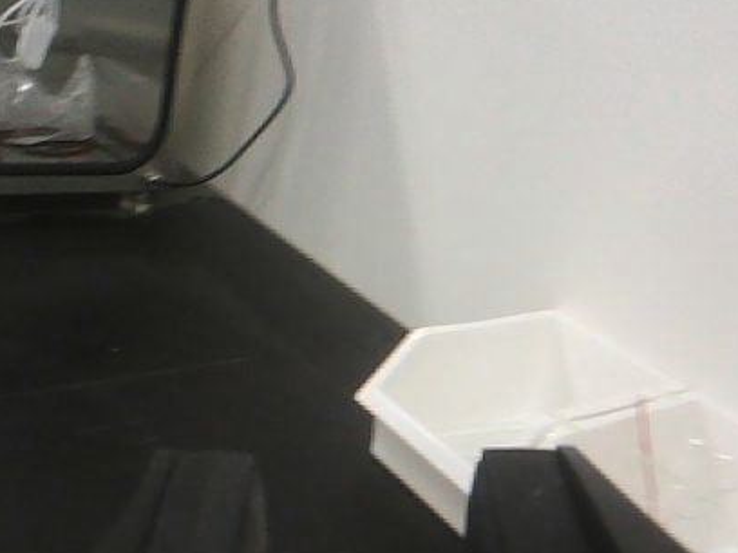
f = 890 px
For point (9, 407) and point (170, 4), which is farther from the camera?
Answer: point (170, 4)
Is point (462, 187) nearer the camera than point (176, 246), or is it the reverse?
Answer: point (462, 187)
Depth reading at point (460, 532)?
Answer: 70.2 cm
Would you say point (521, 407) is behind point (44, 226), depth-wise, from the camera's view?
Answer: no
